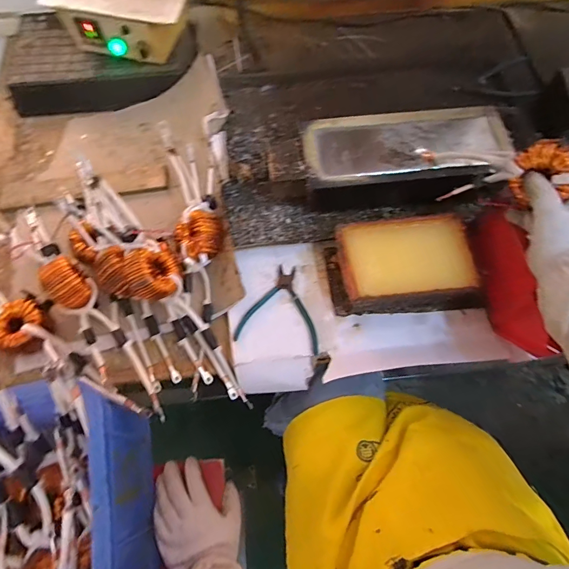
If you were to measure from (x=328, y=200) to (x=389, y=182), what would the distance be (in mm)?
104

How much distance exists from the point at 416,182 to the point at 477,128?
0.15 metres

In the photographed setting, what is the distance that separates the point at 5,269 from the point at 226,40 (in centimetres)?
65.7

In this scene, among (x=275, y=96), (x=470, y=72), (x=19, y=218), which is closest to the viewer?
(x=19, y=218)

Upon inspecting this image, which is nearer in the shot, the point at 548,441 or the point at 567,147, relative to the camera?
the point at 567,147

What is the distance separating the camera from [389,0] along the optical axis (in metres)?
0.96

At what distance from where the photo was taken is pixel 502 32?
88.6 centimetres

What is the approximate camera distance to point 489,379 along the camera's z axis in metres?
1.27

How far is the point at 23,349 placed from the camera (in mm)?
574

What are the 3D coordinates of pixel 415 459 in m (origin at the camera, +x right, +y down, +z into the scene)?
(0.167, 0.223, 0.489)

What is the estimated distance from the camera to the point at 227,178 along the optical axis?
2.115 feet

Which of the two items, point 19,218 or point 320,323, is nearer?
point 320,323

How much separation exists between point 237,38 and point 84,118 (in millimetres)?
375

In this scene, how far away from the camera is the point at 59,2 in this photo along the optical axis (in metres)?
0.67

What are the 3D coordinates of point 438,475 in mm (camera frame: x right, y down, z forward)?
(187, 231, 464)

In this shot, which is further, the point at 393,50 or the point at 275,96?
the point at 393,50

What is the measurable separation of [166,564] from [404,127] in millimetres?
740

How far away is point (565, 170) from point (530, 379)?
99.5 centimetres

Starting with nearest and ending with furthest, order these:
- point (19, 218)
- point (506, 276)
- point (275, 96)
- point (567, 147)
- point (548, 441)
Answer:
point (567, 147)
point (506, 276)
point (19, 218)
point (275, 96)
point (548, 441)

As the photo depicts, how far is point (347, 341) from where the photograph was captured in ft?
1.90

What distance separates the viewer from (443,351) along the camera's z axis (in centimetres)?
56.3

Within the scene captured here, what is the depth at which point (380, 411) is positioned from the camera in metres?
0.57

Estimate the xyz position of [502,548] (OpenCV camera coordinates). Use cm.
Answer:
(22.8, 27.6, 40.1)
